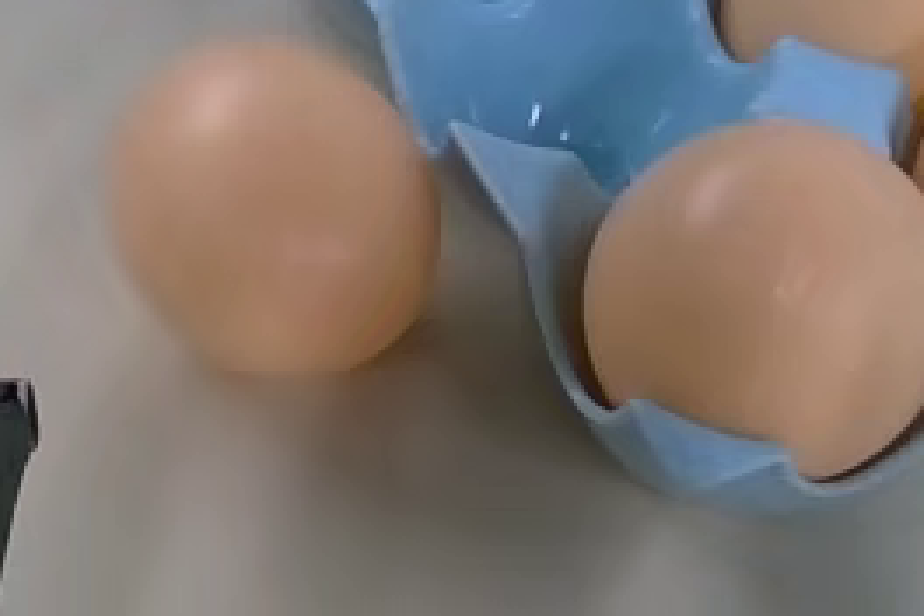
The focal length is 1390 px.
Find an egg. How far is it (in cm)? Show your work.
Pixel: (271, 201)
Endpoints: (148, 85), (398, 335)
Span in pixels = √((398 − 148)² + (335 − 85)²) = 354 px
True span ≈ 4.4 cm
Distance = focal length × true span ÷ span in pixels = 1390 × 4.4 ÷ 354 = 17.3 cm
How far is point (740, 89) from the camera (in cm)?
19.3
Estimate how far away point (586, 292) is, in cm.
16.3
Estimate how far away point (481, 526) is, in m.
0.170
